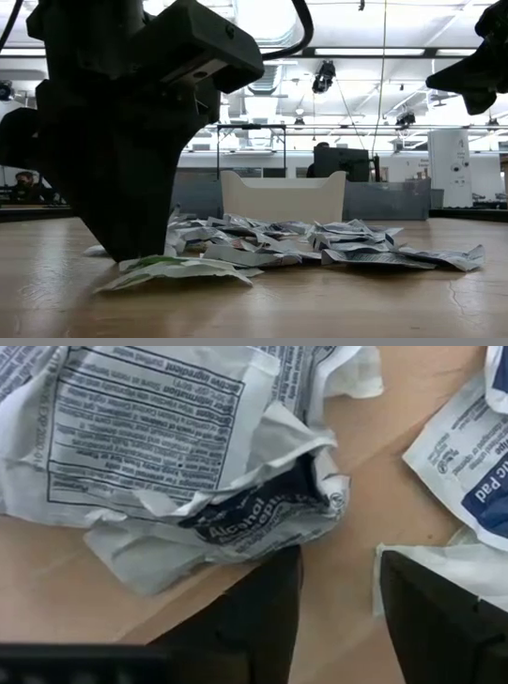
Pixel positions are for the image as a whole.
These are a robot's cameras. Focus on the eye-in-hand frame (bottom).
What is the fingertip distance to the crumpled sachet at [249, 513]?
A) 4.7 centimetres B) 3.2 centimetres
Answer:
B)
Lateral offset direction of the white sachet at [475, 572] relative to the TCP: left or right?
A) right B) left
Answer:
A)
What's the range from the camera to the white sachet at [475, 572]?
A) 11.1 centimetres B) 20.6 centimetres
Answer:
A)
